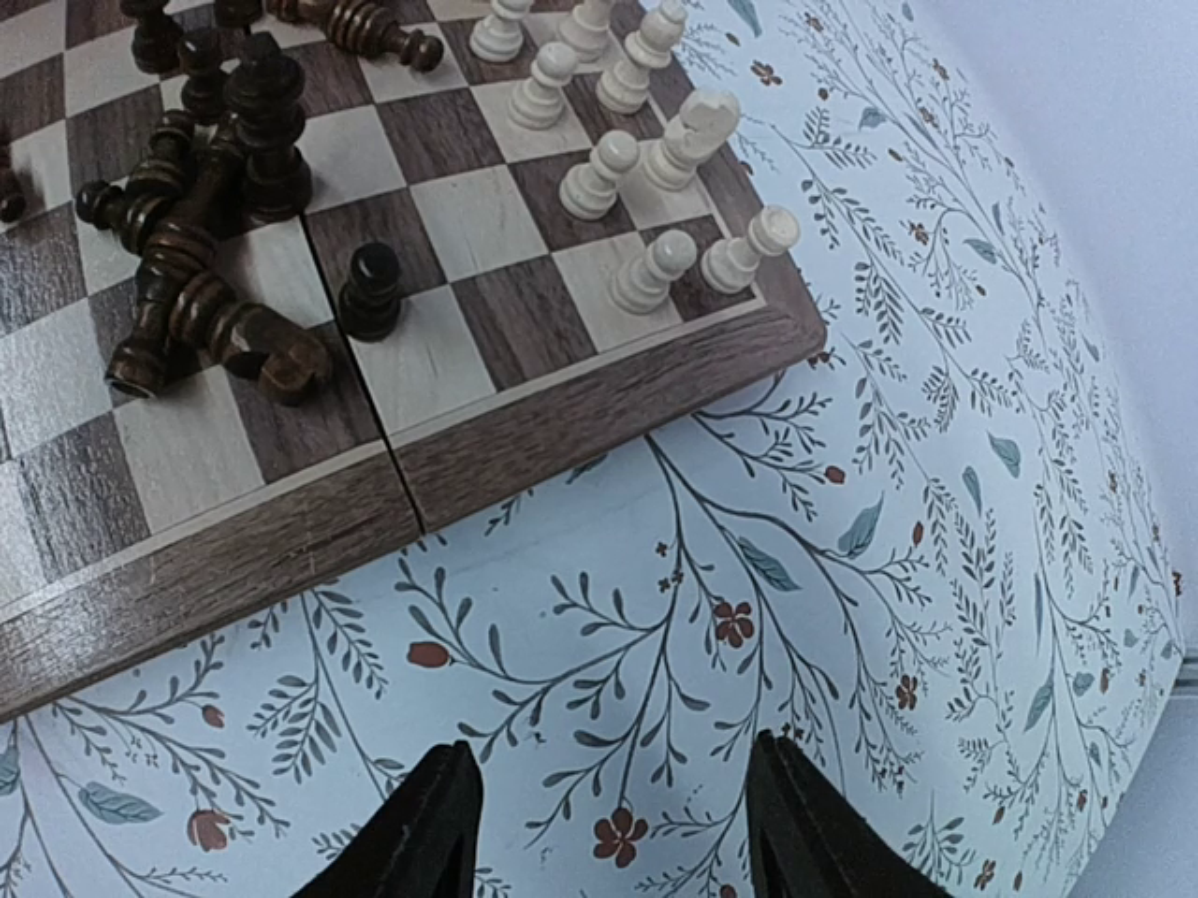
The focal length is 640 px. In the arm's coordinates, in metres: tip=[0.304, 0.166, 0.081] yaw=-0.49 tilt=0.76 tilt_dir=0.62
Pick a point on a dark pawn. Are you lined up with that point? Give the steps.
Dark pawn: at (367, 304)
Spot straight below the gripper: (502, 699)
Offset right in the picture ≈ -0.040 m
Offset up in the picture ≈ 0.088 m
Picture right, in the arm's axes = (cos(yaw), sin(yaw)) = (cos(-0.49), sin(-0.49)) = (0.882, -0.471)
Picture up, in the arm's axes = (-sin(yaw), cos(yaw)) = (0.471, 0.882)
Move = offset right × picture right + offset up × picture up = -0.040 × (0.882, -0.471) + 0.088 × (0.471, 0.882) = (0.006, 0.096) m
Goal = tip + move = (0.304, 0.166) + (0.006, 0.096) = (0.310, 0.262) m
Length of the move = √(0.006² + 0.096²) = 0.096 m
Lined up (within 0.02 m)? 0.096 ≥ 0.02, so no
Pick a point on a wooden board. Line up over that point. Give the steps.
Wooden board: at (169, 515)
Spot straight below the gripper: (502, 699)
Offset right in the picture ≈ -0.082 m
Offset up in the picture ≈ 0.043 m
Picture right, in the arm's axes = (cos(yaw), sin(yaw)) = (cos(-0.49), sin(-0.49)) = (0.882, -0.471)
Picture up, in the arm's axes = (-sin(yaw), cos(yaw)) = (0.471, 0.882)
Move = offset right × picture right + offset up × picture up = -0.082 × (0.882, -0.471) + 0.043 × (0.471, 0.882) = (-0.052, 0.077) m
Goal = tip + move = (0.304, 0.166) + (-0.052, 0.077) = (0.252, 0.243) m
Length of the move = √((-0.052)² + 0.077²) = 0.093 m
Lined up already (within 0.02 m)? 0.093 ≥ 0.02, so no
